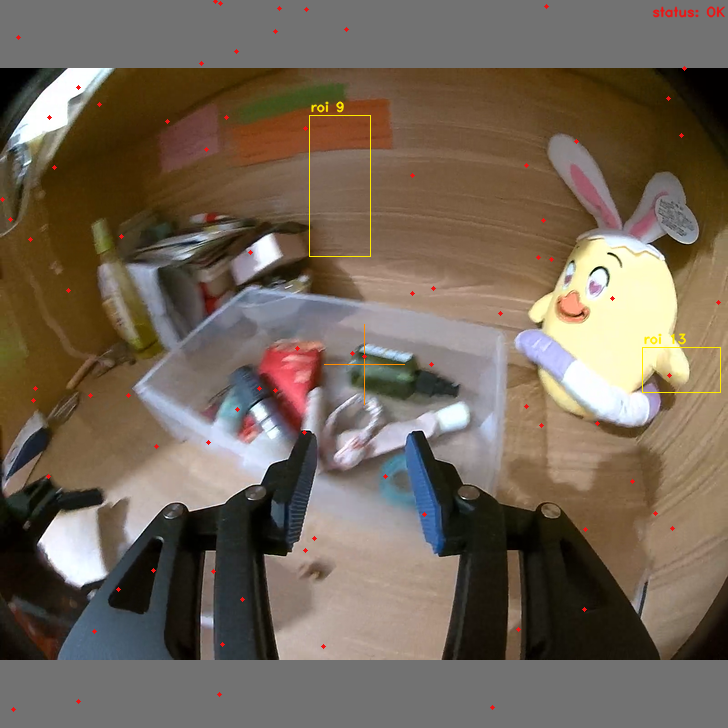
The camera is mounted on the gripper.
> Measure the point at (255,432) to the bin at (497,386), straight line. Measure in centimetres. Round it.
19
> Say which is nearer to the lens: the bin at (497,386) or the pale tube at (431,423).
bin
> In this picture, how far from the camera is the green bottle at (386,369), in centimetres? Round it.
23
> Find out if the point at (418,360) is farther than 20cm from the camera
yes
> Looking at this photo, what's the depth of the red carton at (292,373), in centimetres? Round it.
25
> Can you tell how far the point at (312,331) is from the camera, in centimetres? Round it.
28
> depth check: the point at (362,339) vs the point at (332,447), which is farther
point at (362,339)
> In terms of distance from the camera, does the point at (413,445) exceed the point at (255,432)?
no
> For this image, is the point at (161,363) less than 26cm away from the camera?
yes
